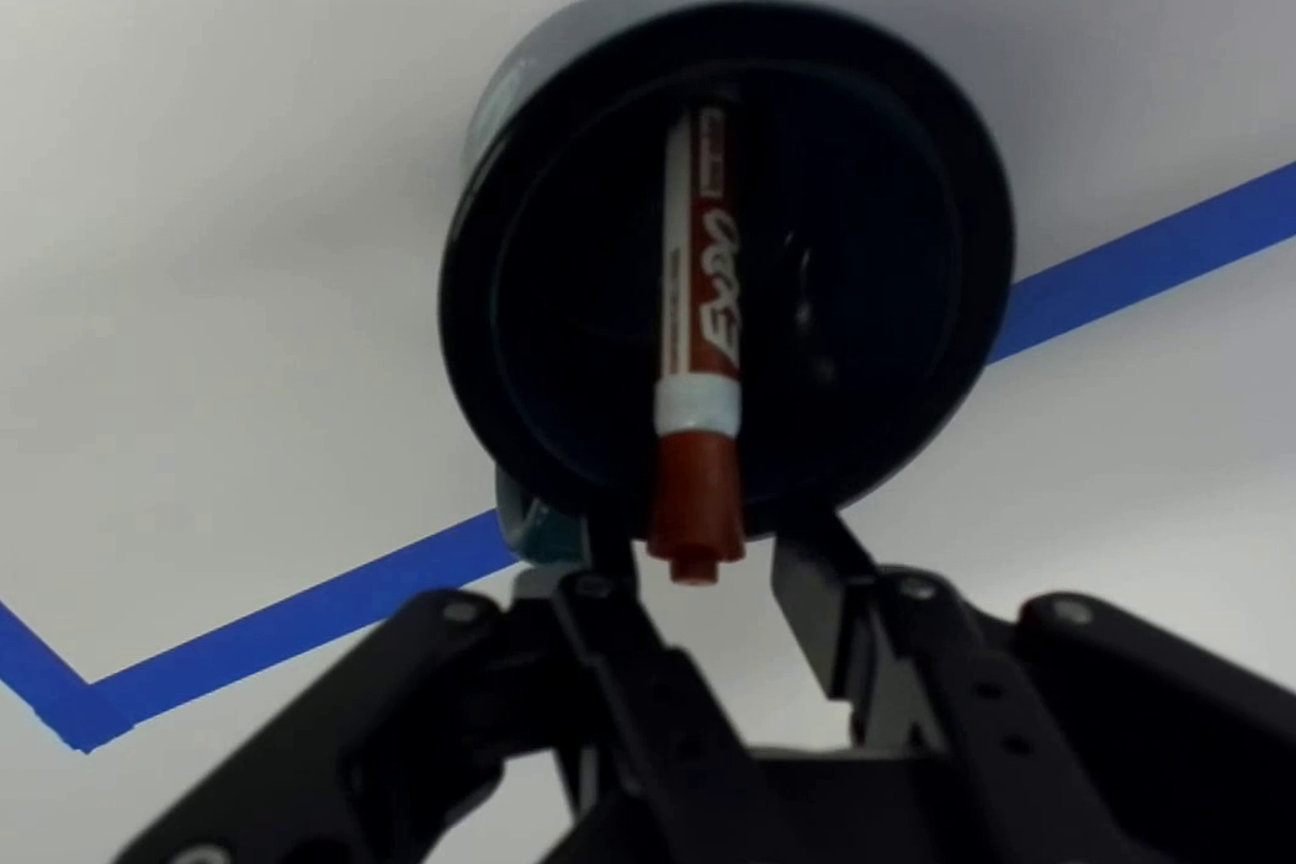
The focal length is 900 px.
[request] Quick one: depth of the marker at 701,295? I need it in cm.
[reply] about 18.4 cm
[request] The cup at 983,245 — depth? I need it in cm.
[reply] about 16.2 cm
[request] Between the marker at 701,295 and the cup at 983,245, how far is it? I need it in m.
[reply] about 0.052 m
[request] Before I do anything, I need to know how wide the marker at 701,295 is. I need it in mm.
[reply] about 16 mm
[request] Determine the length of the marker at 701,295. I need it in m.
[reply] about 0.102 m
